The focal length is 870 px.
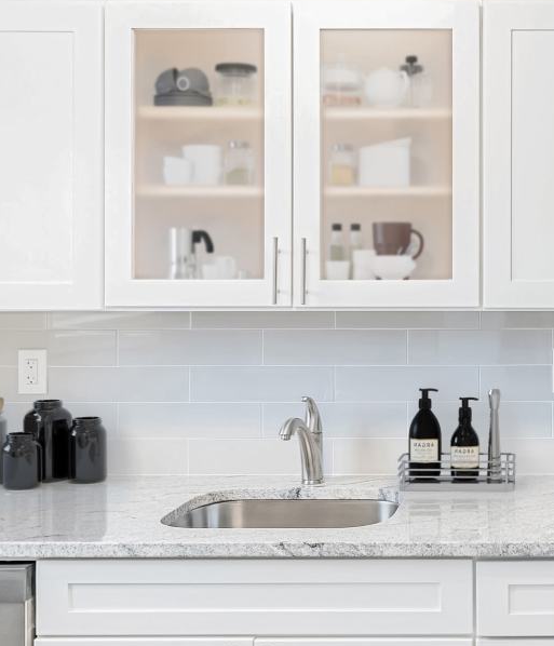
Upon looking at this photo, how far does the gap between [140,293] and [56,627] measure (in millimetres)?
775

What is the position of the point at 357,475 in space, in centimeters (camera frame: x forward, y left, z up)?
(244, -23, -42)

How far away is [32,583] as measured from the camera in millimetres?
1790

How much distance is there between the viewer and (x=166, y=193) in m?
2.14

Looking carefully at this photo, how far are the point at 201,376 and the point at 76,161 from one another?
0.70m

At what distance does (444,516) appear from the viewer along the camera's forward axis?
1975 mm

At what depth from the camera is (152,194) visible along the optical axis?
214cm

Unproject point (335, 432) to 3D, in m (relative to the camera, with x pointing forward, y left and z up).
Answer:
(2.46, -0.16, -0.31)

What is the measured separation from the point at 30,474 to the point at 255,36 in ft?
4.03

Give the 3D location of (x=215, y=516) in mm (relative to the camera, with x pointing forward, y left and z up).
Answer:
(2233, 157, -493)

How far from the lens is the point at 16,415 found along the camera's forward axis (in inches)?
97.4

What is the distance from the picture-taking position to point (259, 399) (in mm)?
2468

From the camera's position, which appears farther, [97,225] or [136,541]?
[97,225]

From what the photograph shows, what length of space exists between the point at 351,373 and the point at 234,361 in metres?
0.33

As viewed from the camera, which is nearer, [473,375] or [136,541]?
[136,541]

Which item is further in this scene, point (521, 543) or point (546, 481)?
point (546, 481)

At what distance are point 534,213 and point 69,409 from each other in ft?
4.45

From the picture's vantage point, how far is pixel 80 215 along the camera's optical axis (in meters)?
2.11

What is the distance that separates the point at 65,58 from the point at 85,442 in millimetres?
974

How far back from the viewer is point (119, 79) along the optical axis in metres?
2.11

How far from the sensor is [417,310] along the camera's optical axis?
7.28ft
